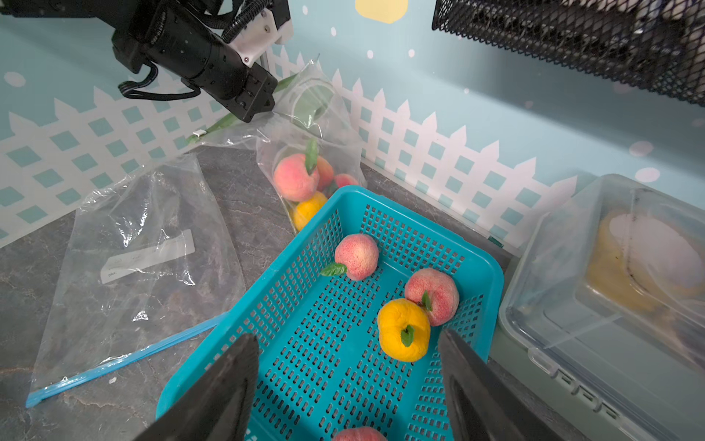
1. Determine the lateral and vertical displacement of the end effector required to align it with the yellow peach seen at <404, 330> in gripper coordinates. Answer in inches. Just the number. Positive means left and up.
-2.9, -7.3
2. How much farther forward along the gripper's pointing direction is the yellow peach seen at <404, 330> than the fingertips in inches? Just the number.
6.5
